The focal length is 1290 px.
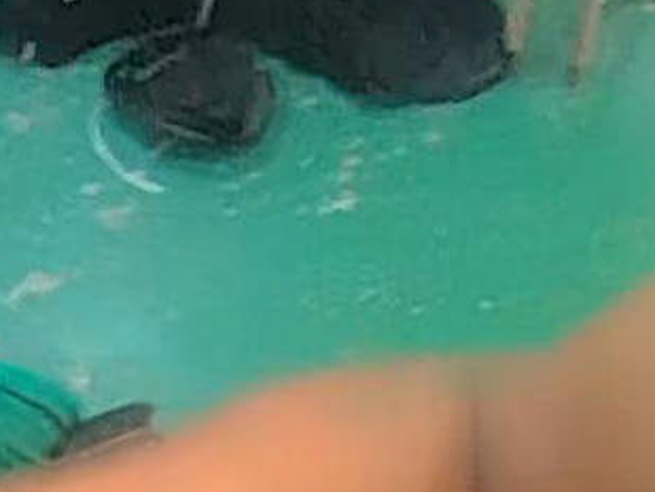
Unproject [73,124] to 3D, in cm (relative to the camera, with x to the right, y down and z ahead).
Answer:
(-29.3, -14.0, 147.5)

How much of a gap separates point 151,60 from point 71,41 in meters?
0.099

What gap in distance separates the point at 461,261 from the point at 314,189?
0.596ft

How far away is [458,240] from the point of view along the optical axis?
1.392 meters

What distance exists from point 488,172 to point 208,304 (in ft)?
1.110

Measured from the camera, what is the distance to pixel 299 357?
1363mm

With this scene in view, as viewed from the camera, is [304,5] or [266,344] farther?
[304,5]

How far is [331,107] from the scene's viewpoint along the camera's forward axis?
59.56 inches

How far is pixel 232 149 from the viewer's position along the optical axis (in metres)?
1.486

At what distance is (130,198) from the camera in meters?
1.432

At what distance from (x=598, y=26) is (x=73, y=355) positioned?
73.6cm

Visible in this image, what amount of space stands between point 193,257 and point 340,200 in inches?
6.84

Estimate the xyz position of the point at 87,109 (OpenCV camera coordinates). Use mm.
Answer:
(-278, -159, 1489)

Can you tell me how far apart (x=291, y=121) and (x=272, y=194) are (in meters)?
0.110

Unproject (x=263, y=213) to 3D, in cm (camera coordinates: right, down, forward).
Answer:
(-7.0, -3.6, 142.0)

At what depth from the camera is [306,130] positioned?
58.76 inches

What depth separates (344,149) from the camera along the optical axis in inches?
57.79

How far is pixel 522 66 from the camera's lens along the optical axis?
5.233 feet

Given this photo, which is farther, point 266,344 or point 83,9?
point 83,9

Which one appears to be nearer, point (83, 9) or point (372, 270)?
point (372, 270)

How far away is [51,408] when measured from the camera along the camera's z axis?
3.771 feet
